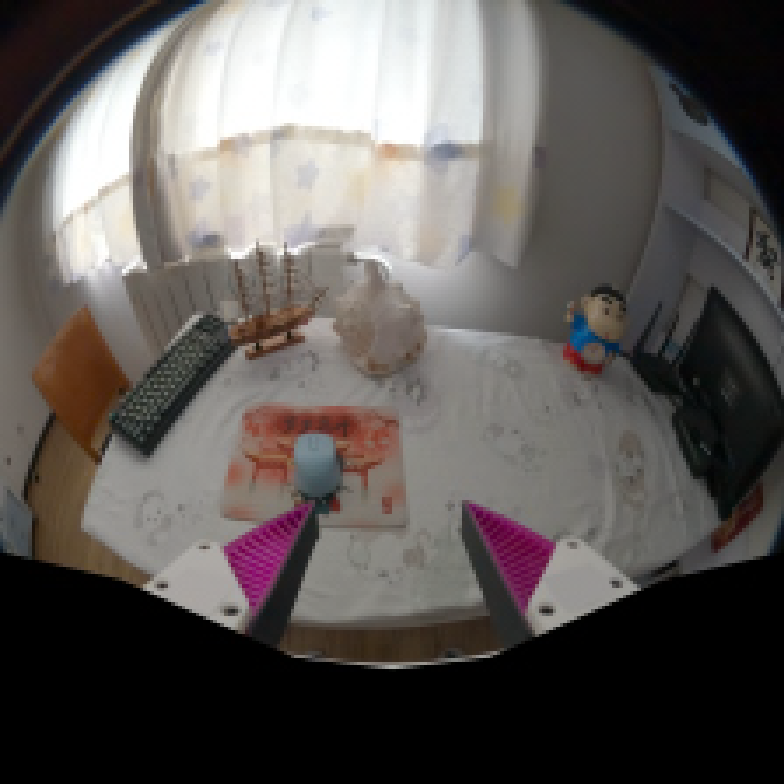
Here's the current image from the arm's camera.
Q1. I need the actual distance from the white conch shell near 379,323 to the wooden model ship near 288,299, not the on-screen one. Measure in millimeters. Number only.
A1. 189

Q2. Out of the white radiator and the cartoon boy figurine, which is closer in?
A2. cartoon boy figurine

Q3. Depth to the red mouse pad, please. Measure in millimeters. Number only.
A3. 467

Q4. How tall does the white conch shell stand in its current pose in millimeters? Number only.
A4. 144

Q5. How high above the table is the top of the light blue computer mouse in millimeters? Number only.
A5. 45

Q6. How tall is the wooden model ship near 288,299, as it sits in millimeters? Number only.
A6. 156

